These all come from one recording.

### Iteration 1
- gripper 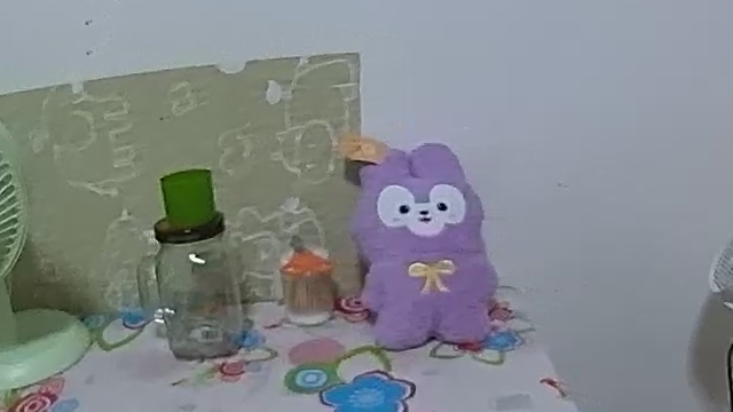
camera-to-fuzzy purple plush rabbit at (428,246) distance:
69.3 cm

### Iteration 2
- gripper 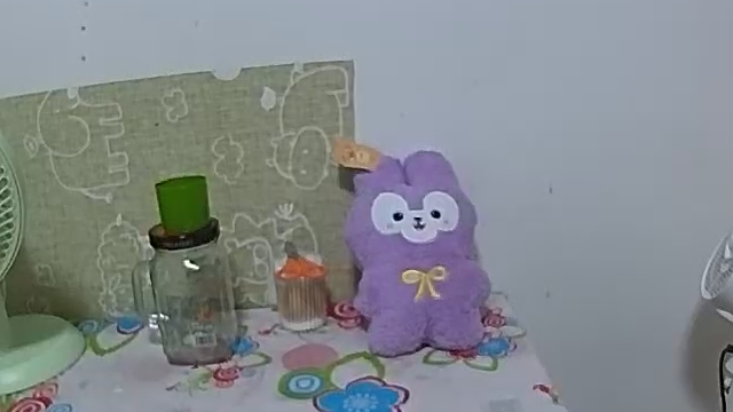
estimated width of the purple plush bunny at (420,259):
12.6 cm
